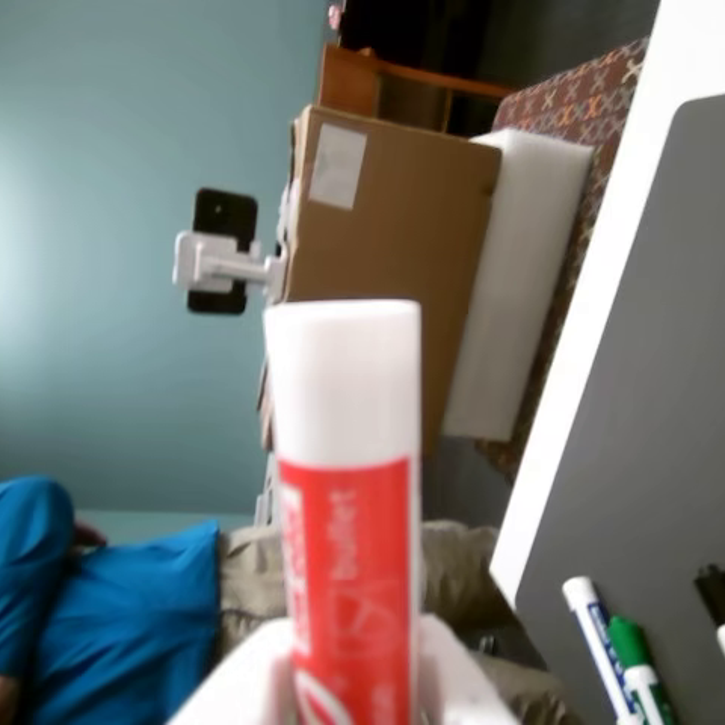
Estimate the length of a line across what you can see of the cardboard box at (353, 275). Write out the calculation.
Physical size: about 21.2 cm
Endpoints: (291, 262), (469, 301)
Size in the image = sqrt((469 - 291)^2 + (301 - 262)^2) = 182 px
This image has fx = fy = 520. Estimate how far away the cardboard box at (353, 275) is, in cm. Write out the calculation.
Depth = focal length * physical size / size in the image = 520 * 21.2 / 182 = 60.6 cm
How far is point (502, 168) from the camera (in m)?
0.567
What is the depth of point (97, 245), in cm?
246.6
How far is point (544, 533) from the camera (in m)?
0.412
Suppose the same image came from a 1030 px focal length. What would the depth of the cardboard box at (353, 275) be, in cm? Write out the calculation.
Depth = focal length * physical size / size in the image = 1030 * 21.2 / 182 = 120.0 cm
